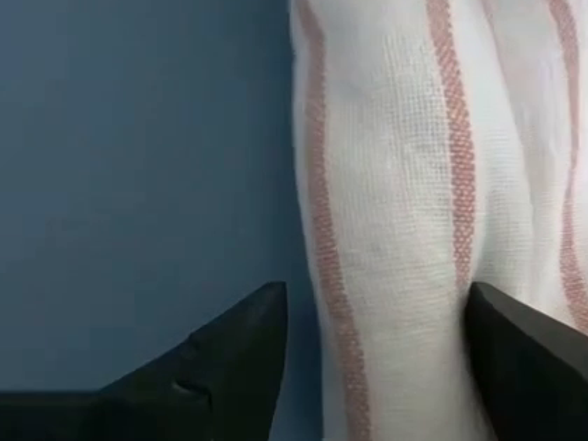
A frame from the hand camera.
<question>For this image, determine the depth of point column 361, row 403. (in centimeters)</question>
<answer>~10 cm</answer>
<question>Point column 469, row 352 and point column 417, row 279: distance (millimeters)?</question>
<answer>~21 mm</answer>
